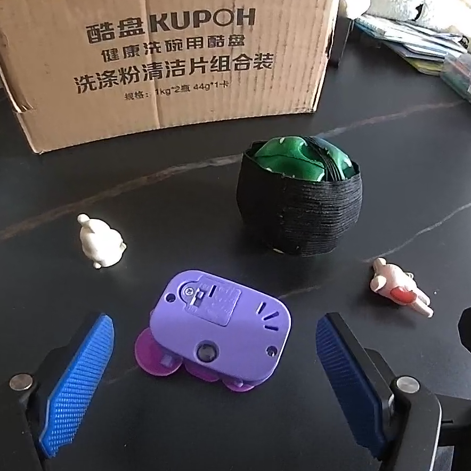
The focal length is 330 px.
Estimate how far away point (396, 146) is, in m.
0.23
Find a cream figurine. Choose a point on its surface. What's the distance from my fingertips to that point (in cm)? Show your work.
Where the fingertips would meet: at (212, 316), depth ≈ 13.1 cm
Cream figurine: at (101, 242), depth ≈ 15.9 cm
Forward = object depth − fingertip depth = 15.9 − 13.1 = 2.8 cm
Right of the fingertips ≈ -5.6 cm
Down from the fingertips ≈ -2.9 cm
Distance = √(forward² + right² + down²) = √(2.8² + (-5.6)² + (-2.9)²) = 6.9 cm
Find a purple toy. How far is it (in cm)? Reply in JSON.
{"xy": [221, 329], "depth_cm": 12.8}
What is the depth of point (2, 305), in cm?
15.9
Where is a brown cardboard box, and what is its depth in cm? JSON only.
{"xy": [160, 41], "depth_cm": 18.0}
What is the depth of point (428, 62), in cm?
33.2
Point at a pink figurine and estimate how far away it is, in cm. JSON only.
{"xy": [399, 289], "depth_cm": 14.7}
